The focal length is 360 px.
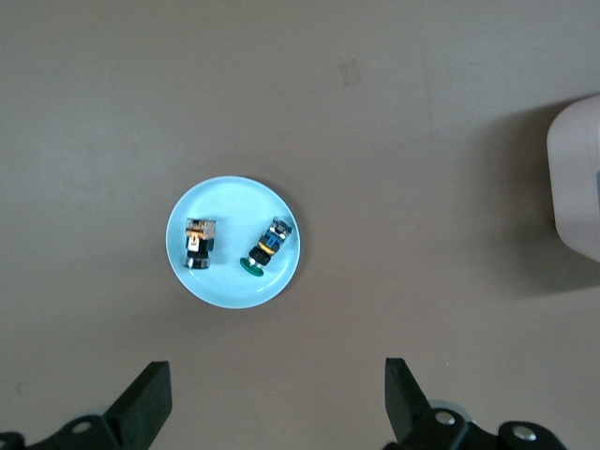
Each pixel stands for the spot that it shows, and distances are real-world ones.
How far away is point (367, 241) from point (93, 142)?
404 mm

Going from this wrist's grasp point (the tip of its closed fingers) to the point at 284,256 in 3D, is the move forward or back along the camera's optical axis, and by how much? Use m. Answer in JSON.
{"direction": "forward", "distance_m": 0.343}

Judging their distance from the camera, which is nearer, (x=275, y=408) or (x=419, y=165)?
(x=419, y=165)

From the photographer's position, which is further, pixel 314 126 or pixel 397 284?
pixel 397 284

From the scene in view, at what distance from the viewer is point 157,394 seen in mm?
137

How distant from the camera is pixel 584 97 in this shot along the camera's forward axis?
1.501 feet

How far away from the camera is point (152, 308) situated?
54.1 cm

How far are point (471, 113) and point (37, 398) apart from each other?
30.67 inches

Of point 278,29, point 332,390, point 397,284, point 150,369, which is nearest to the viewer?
point 150,369

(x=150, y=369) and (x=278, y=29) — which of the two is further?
(x=278, y=29)

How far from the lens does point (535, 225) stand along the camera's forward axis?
49.0 cm

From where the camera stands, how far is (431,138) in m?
0.476

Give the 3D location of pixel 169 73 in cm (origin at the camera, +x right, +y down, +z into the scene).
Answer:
(-17.7, -20.5, 47.6)

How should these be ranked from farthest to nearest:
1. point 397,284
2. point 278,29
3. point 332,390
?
point 332,390 > point 397,284 > point 278,29

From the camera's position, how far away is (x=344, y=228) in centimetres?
50.4

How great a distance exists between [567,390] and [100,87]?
791mm

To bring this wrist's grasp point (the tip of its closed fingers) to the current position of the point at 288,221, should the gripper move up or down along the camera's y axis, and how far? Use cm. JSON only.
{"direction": "up", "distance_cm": 7.2}

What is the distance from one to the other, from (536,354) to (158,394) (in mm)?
566

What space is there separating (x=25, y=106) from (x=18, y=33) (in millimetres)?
92

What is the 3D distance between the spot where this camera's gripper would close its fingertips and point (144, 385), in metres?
0.059

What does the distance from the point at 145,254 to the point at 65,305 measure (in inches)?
6.13

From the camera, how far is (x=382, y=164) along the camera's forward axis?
48.5 centimetres

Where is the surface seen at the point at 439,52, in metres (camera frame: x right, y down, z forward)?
(0.172, -0.224, 0.456)

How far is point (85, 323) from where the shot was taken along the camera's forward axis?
0.550m

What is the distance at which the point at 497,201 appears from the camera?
487mm

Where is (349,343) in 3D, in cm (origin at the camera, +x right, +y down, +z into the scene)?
(6.8, 16.9, 53.5)

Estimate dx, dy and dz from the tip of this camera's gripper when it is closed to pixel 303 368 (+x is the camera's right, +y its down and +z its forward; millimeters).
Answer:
(11, 149, 382)
